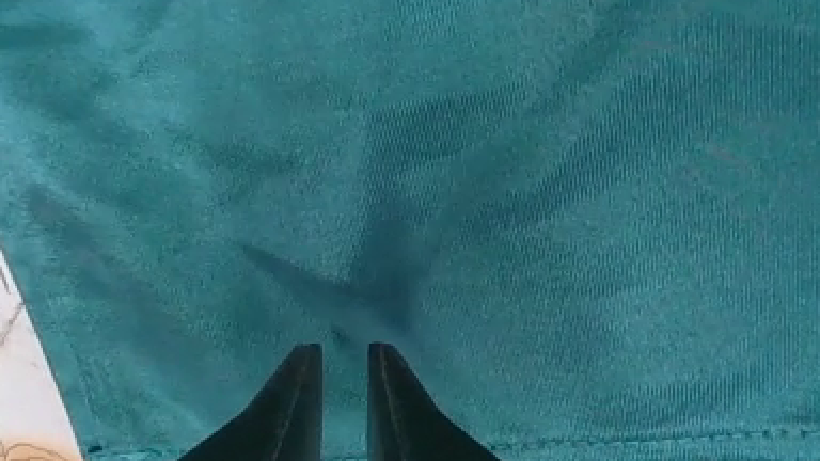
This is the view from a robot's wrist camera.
Distance from the claw tips to the cloth @ column 579, row 69 is estimated at 0.063 m.
